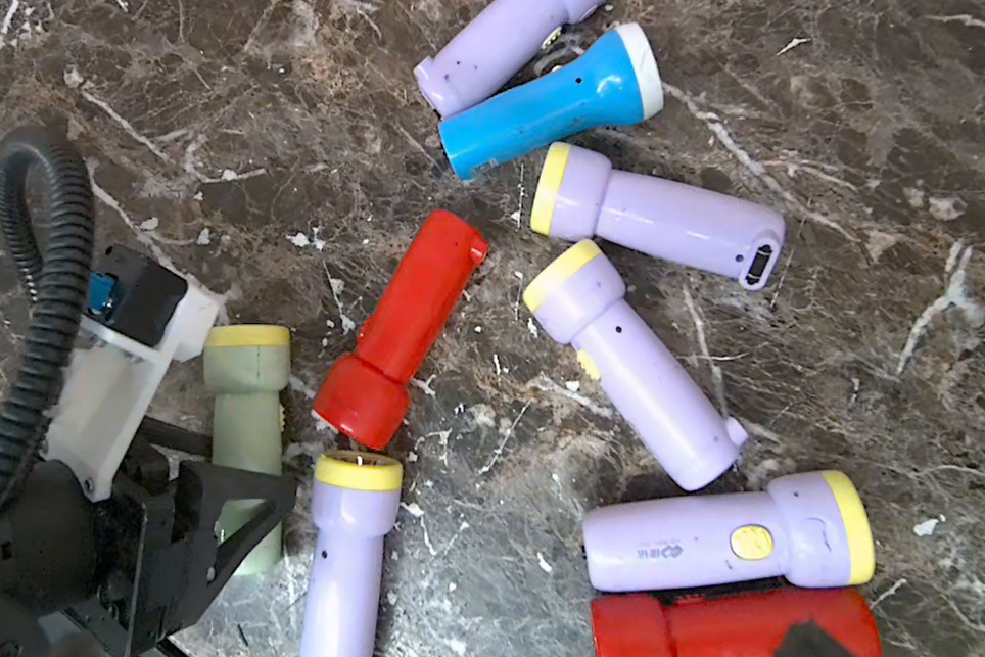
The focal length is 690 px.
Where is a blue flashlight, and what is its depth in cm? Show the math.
Position in the image: (556, 104)
Edges: (449, 157), (655, 62)
Apparent span = √((655 - 449)² + (157 - 62)²) = 227 px
Actual span ≈ 11.2 cm
Depth = focal length · actual span / apparent span = 690 · 11.2 / 227 = 34.0 cm
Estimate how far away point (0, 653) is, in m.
0.18
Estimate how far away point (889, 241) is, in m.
0.35
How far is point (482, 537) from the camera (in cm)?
36.2
